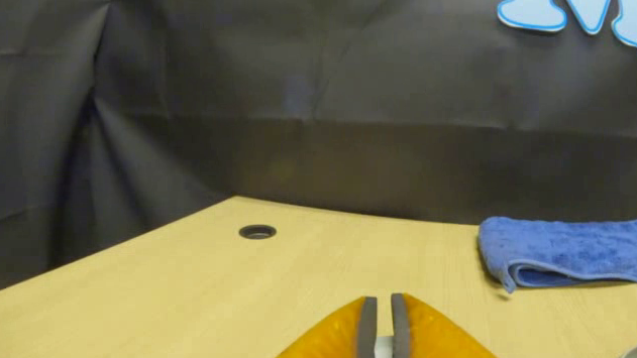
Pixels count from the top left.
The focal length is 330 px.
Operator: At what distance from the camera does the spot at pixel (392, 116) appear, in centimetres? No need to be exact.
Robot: It's 57 centimetres away.
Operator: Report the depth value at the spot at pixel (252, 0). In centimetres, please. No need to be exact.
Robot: I'd estimate 59 centimetres.
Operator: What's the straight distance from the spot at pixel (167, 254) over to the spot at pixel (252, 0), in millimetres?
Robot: Around 568 millimetres, point to point.
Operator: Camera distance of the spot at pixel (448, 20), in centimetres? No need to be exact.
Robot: It's 50 centimetres away.
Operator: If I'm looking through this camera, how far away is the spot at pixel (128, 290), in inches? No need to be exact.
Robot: I'd estimate 13 inches.
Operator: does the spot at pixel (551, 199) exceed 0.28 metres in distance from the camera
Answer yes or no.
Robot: yes
